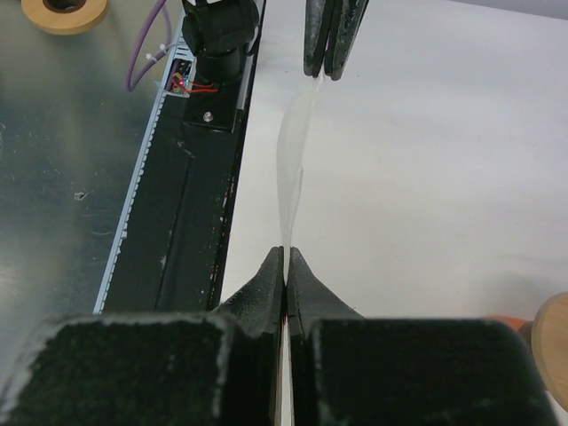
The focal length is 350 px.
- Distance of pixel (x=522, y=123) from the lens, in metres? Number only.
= 0.563
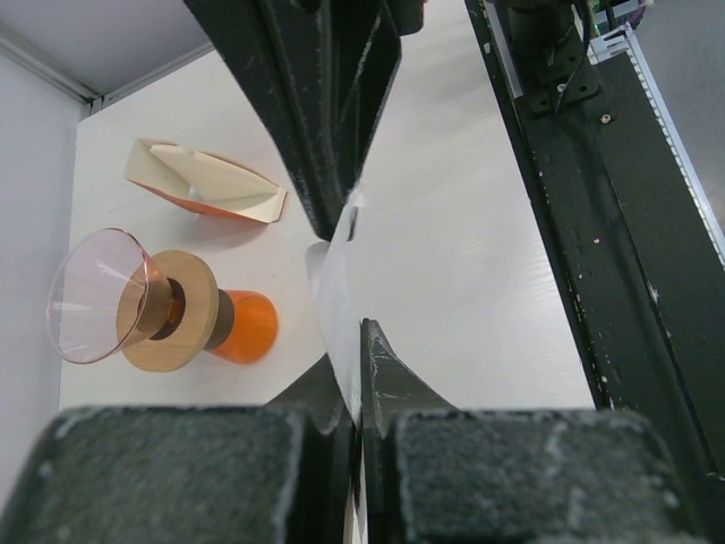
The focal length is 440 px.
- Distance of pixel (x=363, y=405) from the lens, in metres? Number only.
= 0.083
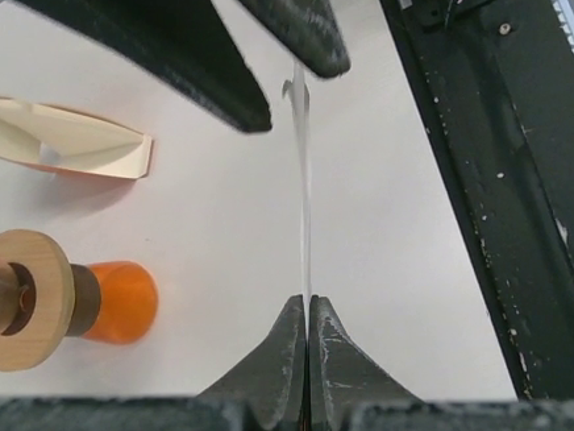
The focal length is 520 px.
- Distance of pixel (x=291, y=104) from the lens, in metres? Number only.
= 0.524
